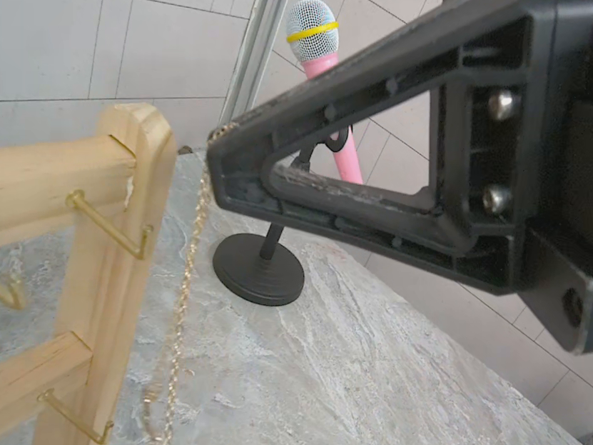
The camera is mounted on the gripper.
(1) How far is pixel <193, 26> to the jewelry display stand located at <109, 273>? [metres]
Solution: 0.542m
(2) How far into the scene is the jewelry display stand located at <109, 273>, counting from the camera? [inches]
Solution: 7.8in
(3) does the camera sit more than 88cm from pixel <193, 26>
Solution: nope
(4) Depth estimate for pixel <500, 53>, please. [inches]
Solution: 4.0in
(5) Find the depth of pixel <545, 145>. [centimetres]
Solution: 10.4cm
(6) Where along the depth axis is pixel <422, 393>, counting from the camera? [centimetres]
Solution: 53.7cm
